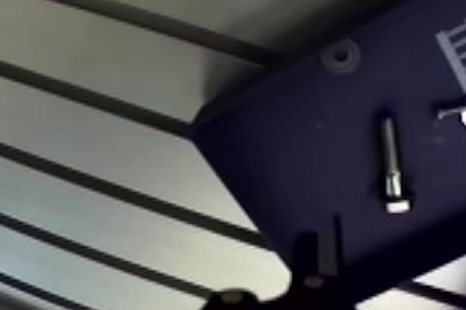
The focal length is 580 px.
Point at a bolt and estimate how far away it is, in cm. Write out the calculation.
Location: (398, 204)
Opposite edges: (392, 119), (397, 211)
Size in the image = √((397 - 392)² + (211 - 119)²) = 92 px
True size ≈ 4.4 cm
Depth = focal length · true size / size in the image = 580 · 4.4 / 92 = 27.7 cm
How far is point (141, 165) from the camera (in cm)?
30.2
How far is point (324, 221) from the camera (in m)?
0.31
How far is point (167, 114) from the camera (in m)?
0.29
